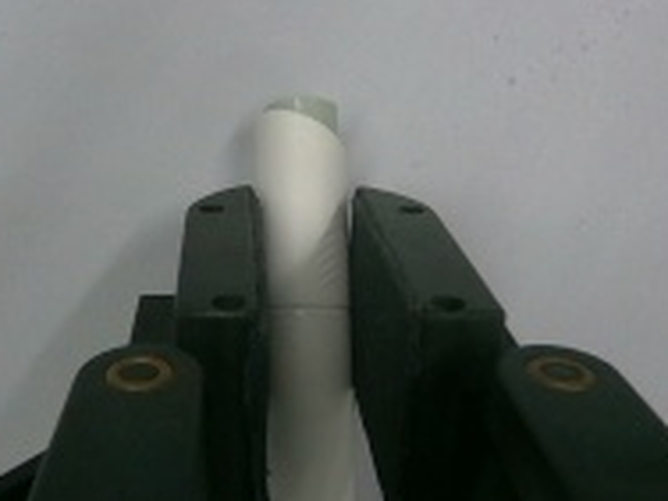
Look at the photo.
Prompt: Check whether the distance from the camera to the surface at <602, 470> is below 0.03 m. (yes/no)
Response: no

Prompt: How far off is the surface at <15, 499> from whoever took this picture? Answer in a sentence.
Response: The surface at <15, 499> lies at roughly 0.068 m from the camera.

Prompt: How far away does the surface at <435, 218> sit from the point where this was shot? Answer in a sentence.
Response: The camera sees the surface at <435, 218> at a depth of 0.094 m.

